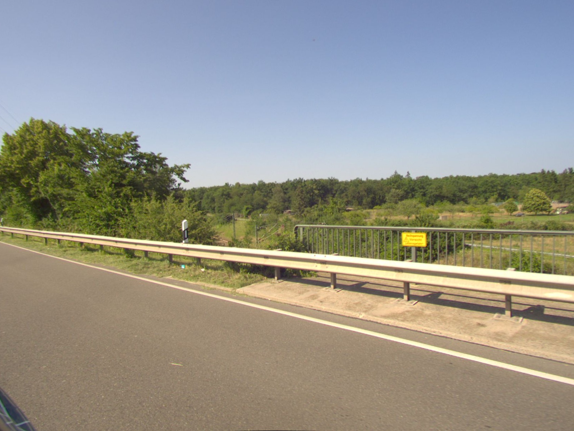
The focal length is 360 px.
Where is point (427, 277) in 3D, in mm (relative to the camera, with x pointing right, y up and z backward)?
(18810, -8018, -48511)

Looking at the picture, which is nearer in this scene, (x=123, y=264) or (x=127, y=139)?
(x=123, y=264)

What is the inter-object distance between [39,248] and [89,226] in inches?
146

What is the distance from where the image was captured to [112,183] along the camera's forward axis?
867 inches

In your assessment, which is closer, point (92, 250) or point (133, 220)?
point (92, 250)

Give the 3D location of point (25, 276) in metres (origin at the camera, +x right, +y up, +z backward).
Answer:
(-6.31, -1.44, -8.47)

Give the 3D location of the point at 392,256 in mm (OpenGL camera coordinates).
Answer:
(1888, -721, -6479)

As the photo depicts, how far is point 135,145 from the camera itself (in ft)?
79.6

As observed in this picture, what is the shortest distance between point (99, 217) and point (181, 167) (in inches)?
294

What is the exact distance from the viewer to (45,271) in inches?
359

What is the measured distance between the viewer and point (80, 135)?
76.0 feet

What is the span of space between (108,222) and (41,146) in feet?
50.0

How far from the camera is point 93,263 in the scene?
10958mm

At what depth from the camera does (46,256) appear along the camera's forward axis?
12.9 metres

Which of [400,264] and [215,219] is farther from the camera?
[215,219]

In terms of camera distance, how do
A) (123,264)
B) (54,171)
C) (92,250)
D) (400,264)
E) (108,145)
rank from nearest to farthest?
(400,264) < (123,264) < (92,250) < (108,145) < (54,171)

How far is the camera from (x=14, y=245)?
1803 centimetres

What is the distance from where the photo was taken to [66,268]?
388 inches

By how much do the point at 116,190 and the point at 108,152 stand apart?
137 inches

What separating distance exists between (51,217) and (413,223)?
151 feet

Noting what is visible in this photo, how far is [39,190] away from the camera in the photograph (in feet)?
93.4

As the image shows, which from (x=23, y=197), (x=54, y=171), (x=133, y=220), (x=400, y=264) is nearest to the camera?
(x=400, y=264)

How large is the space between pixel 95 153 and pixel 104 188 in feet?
9.85
